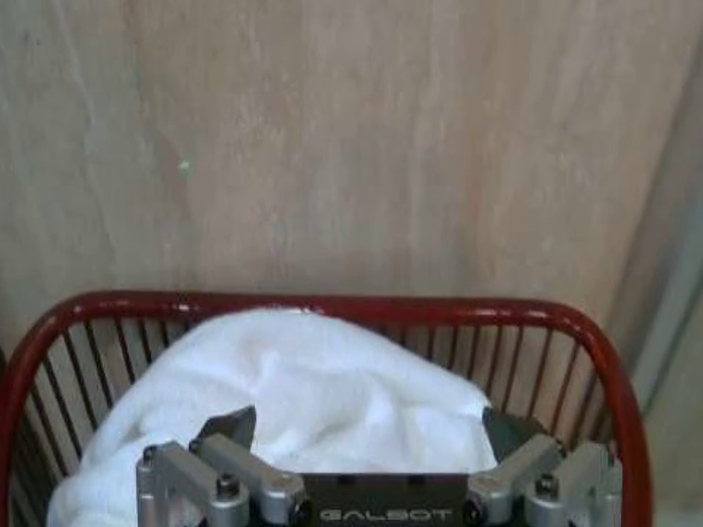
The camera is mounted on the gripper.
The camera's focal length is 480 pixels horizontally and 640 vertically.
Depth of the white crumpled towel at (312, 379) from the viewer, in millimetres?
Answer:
around 317 millimetres
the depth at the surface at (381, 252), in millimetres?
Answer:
around 347 millimetres
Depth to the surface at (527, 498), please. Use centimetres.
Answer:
around 12 centimetres
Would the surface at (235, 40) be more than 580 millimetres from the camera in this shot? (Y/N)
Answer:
N
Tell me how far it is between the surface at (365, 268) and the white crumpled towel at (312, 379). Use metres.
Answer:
around 0.07 metres
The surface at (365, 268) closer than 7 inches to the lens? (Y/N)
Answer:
N
